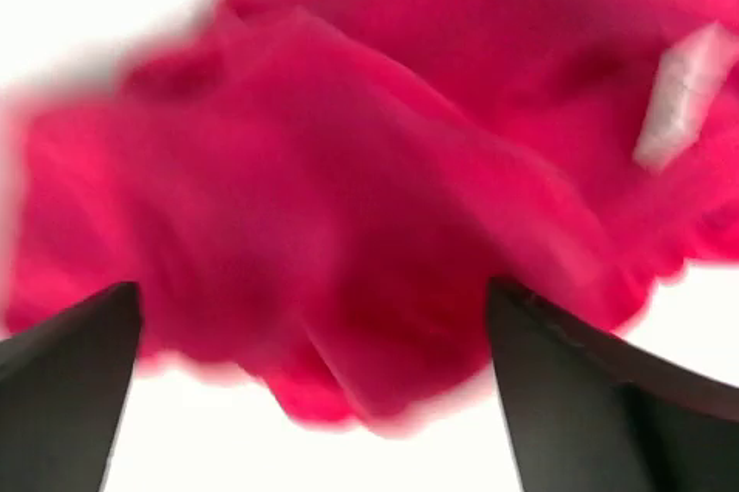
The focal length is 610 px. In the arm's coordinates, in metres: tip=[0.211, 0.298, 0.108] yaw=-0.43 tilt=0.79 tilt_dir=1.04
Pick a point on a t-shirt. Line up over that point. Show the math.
T-shirt: at (347, 195)
Where the gripper would land: (309, 282)
Offset right in the picture ≈ 0.009 m
Offset up in the picture ≈ 0.023 m
Picture right, in the arm's axes = (cos(yaw), sin(yaw)) = (cos(-0.43), sin(-0.43)) = (0.909, -0.417)
Picture up, in the arm's axes = (-sin(yaw), cos(yaw)) = (0.417, 0.909)
Move = offset right × picture right + offset up × picture up = 0.009 × (0.909, -0.417) + 0.023 × (0.417, 0.909) = (0.018, 0.017) m
Target = tip + move = (0.211, 0.298) + (0.018, 0.017) = (0.229, 0.315) m
Length of the move = √(0.018² + 0.017²) = 0.025 m
Already lined up (within 0.02 m)? 0.025 ≥ 0.02, so no
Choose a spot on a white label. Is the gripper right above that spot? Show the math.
White label: at (677, 93)
Where the gripper would land: (309, 282)
Offset right in the picture ≈ 0.097 m
Offset up in the picture ≈ 0.049 m
Picture right, in the arm's axes = (cos(yaw), sin(yaw)) = (cos(-0.43), sin(-0.43)) = (0.909, -0.417)
Picture up, in the arm's axes = (-sin(yaw), cos(yaw)) = (0.417, 0.909)
Move = offset right × picture right + offset up × picture up = 0.097 × (0.909, -0.417) + 0.049 × (0.417, 0.909) = (0.109, 0.004) m
Target = tip + move = (0.211, 0.298) + (0.109, 0.004) = (0.320, 0.302) m
Length of the move = √(0.109² + 0.004²) = 0.109 m
Lined up (within 0.02 m)? 0.109 ≥ 0.02, so no
